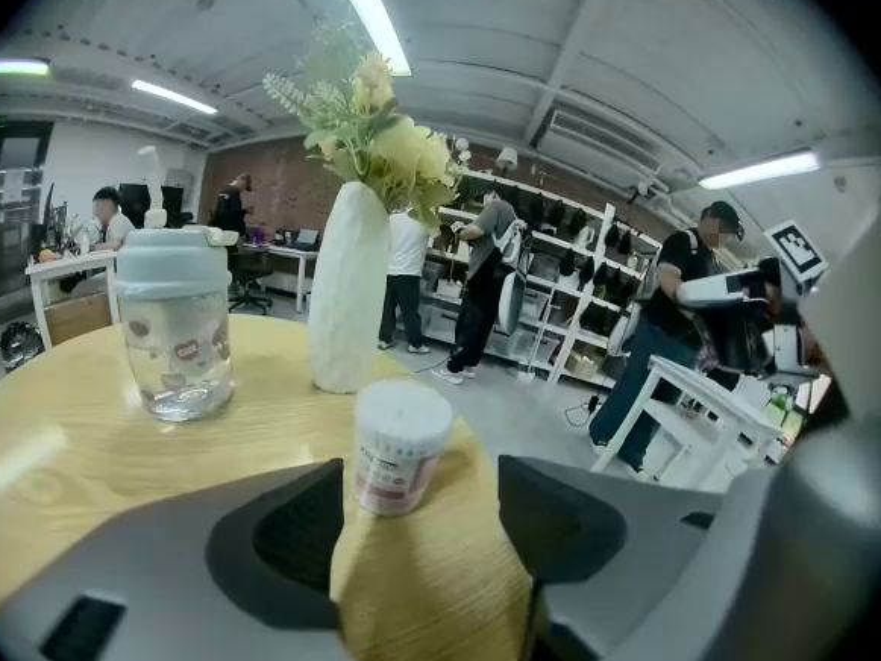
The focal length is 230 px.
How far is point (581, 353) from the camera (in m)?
2.456
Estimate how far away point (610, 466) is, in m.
1.185
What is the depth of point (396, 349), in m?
2.261
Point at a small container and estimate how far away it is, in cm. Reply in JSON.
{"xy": [405, 422], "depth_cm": 10.8}
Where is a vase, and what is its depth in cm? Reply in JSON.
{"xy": [354, 252], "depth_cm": 17.5}
